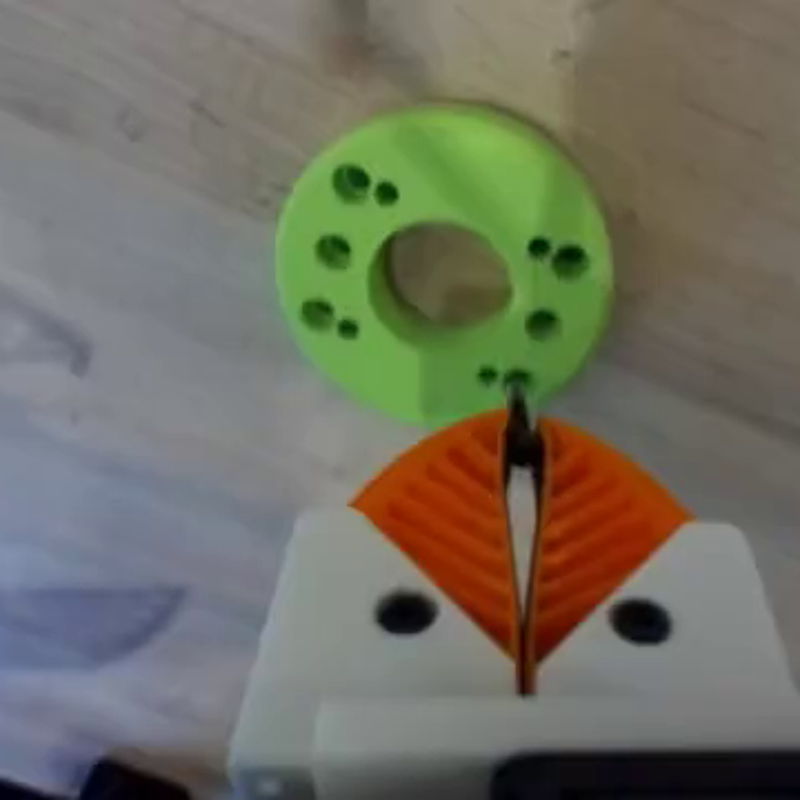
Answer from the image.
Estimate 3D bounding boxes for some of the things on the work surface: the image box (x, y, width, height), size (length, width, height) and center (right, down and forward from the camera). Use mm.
1. green plastic ring: [276, 104, 337, 320]; [86, 81, 20]; [12, -37, 218] mm

